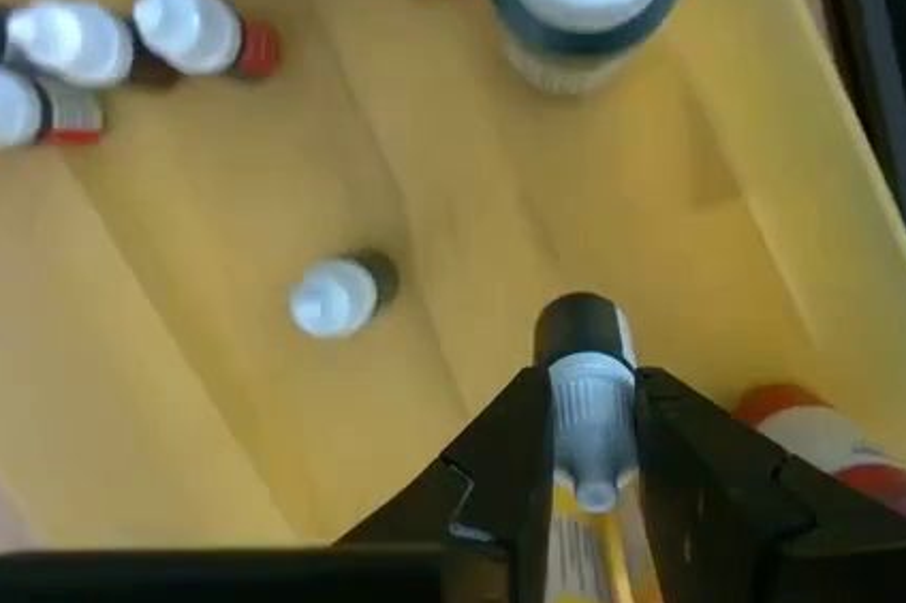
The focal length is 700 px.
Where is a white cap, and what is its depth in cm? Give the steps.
Location: (336, 291)
Edges: (291, 298), (377, 298)
Span in the image = 377 - 291 = 86 px
True span: about 2.0 cm
Depth = focal length * true span / span in the image = 700 * 2.0 / 86 = 16.3 cm
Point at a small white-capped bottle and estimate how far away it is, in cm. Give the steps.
Location: (69, 35)
Edges: (18, 10), (167, 85)
Span in the image = sqrt((167 - 18)^2 + (85 - 10)^2) = 167 px
True span: about 4.0 cm
Depth = focal length * true span / span in the image = 700 * 4.0 / 167 = 16.8 cm
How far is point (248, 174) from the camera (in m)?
0.198
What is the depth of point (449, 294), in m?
0.203
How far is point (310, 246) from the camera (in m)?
0.202
